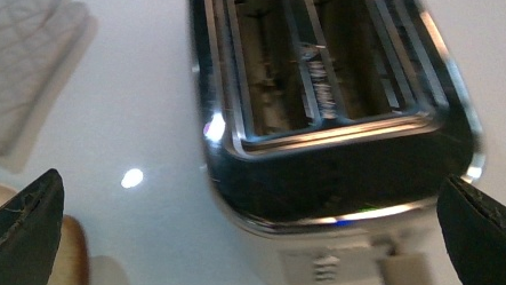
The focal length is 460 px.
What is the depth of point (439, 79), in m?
0.258
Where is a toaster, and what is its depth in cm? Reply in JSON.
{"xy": [338, 124], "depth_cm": 25.3}
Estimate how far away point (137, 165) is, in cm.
47.7
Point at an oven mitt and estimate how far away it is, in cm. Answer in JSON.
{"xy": [25, 26], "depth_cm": 58.9}
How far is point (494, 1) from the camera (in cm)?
51.7
